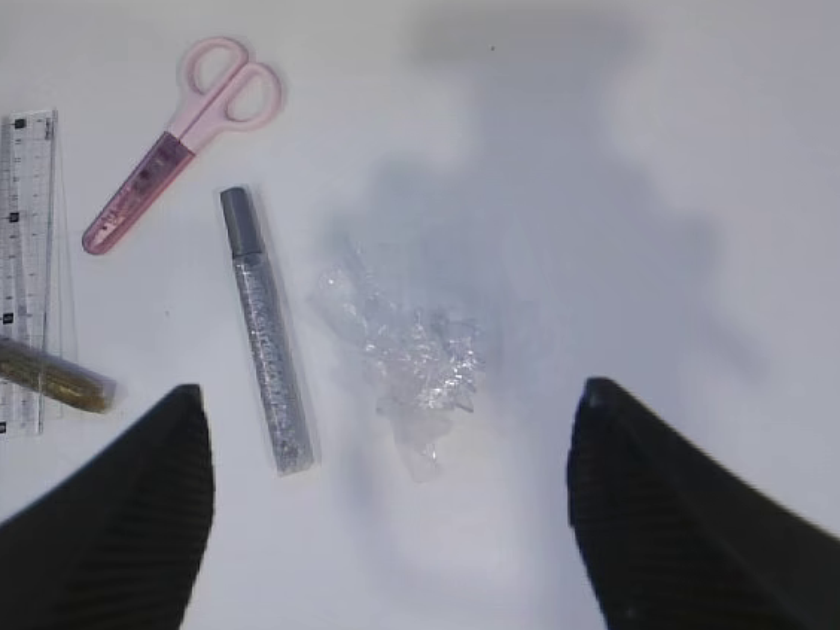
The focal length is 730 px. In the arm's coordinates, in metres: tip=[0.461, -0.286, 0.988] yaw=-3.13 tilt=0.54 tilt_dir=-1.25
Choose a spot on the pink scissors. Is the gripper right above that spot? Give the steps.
Pink scissors: pixel (206, 112)
Where the gripper would land: (461, 344)
Error right in the picture ≈ -0.120 m
Error up in the picture ≈ 0.110 m
Picture right, in the arm's axes = (cos(yaw), sin(yaw)) = (cos(-3.13), sin(-3.13)) = (-1.000, -0.012)
Picture up, in the arm's axes = (-sin(yaw), cos(yaw)) = (0.012, -1.000)
Move = error right × picture right + error up × picture up = -0.120 × (-1.000, -0.012) + 0.110 × (0.012, -1.000) = (0.121, -0.109) m
Target = tip + move = (0.461, -0.286) + (0.121, -0.109) = (0.582, -0.395) m
Length of the move = √(0.121² + (-0.109)²) = 0.163 m
Lined up (within 0.02 m)? 0.163 ≥ 0.02, so no
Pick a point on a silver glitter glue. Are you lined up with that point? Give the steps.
Silver glitter glue: pixel (292, 449)
Where the gripper would land: (461, 344)
Error right in the picture ≈ -0.073 m
Error up in the picture ≈ -0.044 m
Picture right, in the arm's axes = (cos(yaw), sin(yaw)) = (cos(-3.13), sin(-3.13)) = (-1.000, -0.012)
Picture up, in the arm's axes = (-sin(yaw), cos(yaw)) = (0.012, -1.000)
Move = error right × picture right + error up × picture up = -0.073 × (-1.000, -0.012) + (-0.044) × (0.012, -1.000) = (0.072, 0.045) m
Target = tip + move = (0.461, -0.286) + (0.072, 0.045) = (0.533, -0.241) m
Length of the move = √(0.072² + 0.045²) = 0.085 m
Lined up (within 0.02 m)? 0.085 ≥ 0.02, so no
